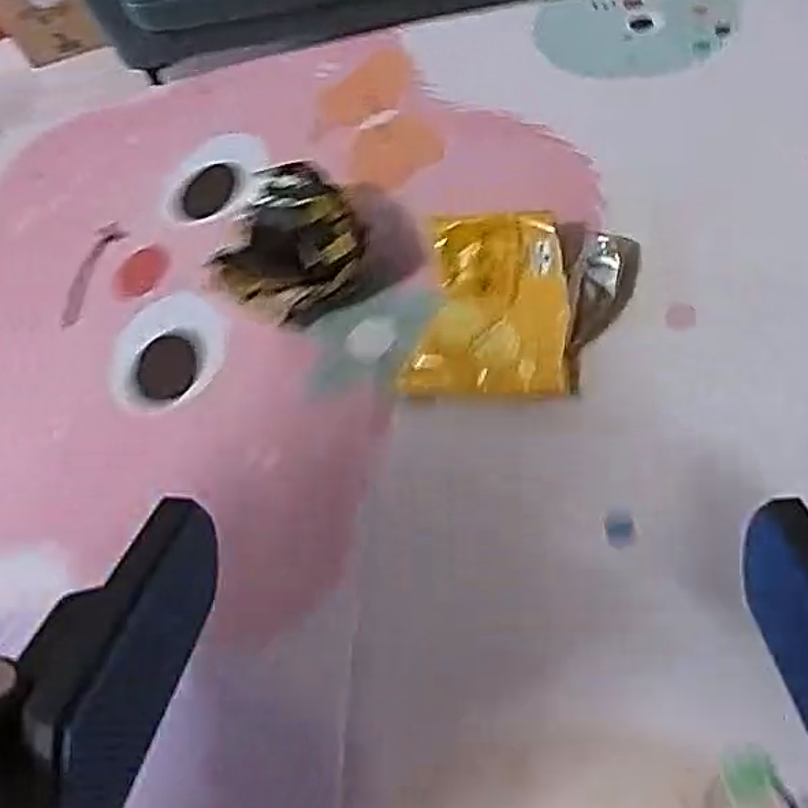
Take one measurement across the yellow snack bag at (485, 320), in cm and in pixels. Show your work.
True span ≈ 7.4 cm
Opposite edges: (484, 395), (487, 215)
Span in the image = √((487 - 484)² + (395 - 215)²) = 180 px
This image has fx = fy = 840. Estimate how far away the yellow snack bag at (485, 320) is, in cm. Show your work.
Depth = focal length · true span / span in the image = 840 · 7.4 / 180 = 34.5 cm
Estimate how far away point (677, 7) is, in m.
0.435
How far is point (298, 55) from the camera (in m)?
0.494
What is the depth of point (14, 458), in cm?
36.3
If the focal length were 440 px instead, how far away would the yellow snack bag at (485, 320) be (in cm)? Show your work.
Depth = focal length · true span / span in the image = 440 · 7.4 / 180 = 18.1 cm
